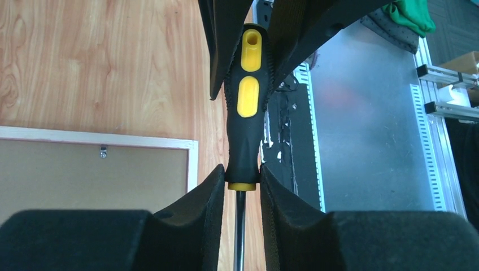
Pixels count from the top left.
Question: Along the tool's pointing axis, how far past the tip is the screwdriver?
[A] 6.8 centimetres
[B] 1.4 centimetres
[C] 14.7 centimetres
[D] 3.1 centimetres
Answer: [D] 3.1 centimetres

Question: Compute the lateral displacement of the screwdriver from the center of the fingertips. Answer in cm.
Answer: Right: 0.3 centimetres.

